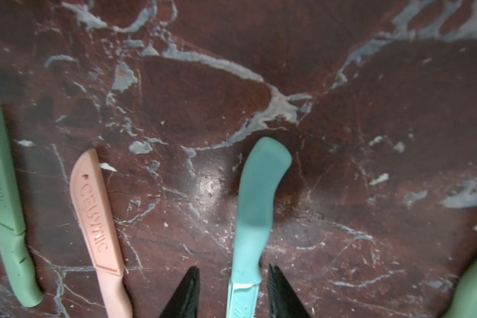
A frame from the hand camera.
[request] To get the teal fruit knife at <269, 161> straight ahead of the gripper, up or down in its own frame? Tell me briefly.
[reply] The gripper should go up.
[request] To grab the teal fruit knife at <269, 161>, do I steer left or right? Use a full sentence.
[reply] Relative to the end effector, the teal fruit knife at <269, 161> falls on the right.
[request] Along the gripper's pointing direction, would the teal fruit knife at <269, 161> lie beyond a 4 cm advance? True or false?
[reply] false
